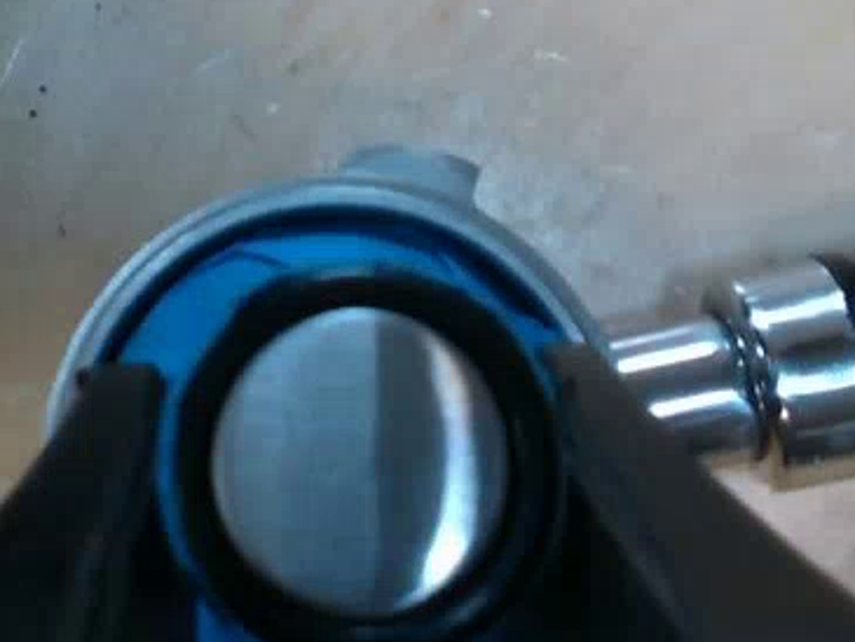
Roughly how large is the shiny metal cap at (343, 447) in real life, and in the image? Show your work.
Actual size: about 1.8 cm
Edge pixels: (254, 357), (467, 571)
Size in the image = sqrt((467 - 254)^2 + (571 - 357)^2) = 302 px
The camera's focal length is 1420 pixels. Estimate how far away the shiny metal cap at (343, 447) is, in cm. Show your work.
Distance from the camera = focal length * actual size / size in the image = 1420 * 1.8 / 302 = 8.5 cm
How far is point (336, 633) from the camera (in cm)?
8.3
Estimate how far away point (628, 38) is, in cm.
18.5
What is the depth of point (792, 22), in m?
0.187
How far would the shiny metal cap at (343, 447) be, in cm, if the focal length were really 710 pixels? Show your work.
Distance from the camera = focal length * actual size / size in the image = 710 * 1.8 / 302 = 4.2 cm
